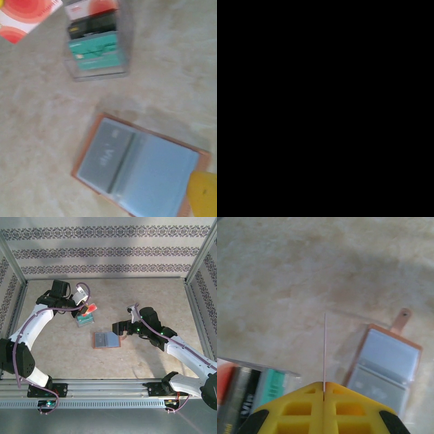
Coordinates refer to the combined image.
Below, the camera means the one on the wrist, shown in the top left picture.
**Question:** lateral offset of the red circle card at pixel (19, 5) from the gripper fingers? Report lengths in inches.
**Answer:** 2.2 left

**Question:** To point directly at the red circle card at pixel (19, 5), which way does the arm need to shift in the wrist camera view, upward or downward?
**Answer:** up

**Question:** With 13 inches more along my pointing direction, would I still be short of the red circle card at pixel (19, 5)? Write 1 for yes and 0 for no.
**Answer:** 0

